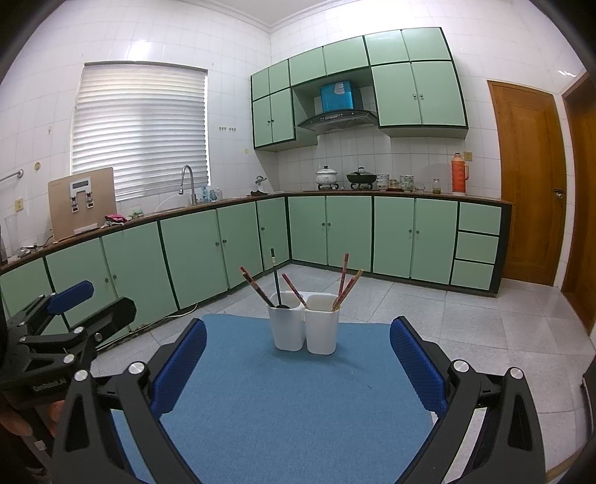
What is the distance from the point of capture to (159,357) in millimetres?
78

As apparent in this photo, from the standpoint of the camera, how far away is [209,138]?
6.741 ft

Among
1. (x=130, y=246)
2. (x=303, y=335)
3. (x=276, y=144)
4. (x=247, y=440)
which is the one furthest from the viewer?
(x=276, y=144)

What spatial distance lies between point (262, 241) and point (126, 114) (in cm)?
181.9

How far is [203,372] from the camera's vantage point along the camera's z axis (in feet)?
1.379

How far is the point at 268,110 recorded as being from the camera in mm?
2261

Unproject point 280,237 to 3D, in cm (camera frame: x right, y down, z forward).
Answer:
(-18.7, -16.3, 237.3)

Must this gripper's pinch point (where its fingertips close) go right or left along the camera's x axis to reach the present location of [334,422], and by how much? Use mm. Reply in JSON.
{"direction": "right", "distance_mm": 59}

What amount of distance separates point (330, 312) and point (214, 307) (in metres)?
1.478

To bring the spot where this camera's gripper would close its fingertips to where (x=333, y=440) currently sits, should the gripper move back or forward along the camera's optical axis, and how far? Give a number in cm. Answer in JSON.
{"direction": "forward", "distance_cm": 13.4}

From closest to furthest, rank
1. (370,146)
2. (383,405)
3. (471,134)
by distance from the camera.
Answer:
(383,405) < (471,134) < (370,146)

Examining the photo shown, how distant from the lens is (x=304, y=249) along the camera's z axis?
7.914 feet

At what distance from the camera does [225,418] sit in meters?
0.308

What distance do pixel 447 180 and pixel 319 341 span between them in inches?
84.40

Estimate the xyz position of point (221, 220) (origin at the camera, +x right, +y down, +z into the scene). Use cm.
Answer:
(-61.3, -25.8, 173.8)

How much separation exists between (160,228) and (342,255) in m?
1.592

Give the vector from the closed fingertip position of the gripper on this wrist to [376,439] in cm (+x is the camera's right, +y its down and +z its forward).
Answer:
(12.0, 25.2, 12.2)

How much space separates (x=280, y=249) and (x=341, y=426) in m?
2.148

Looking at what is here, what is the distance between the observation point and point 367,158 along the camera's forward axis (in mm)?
2236

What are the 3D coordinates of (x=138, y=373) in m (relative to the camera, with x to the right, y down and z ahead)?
(-0.061, 0.046, 0.062)

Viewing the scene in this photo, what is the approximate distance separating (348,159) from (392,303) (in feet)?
5.340

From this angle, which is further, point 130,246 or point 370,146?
point 370,146

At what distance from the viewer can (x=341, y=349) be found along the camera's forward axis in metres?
0.483

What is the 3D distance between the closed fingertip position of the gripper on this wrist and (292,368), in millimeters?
369

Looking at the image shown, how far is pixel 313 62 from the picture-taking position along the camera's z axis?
5.751 ft

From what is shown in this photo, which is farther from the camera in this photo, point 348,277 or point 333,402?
point 348,277

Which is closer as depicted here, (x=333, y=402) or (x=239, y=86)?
(x=333, y=402)
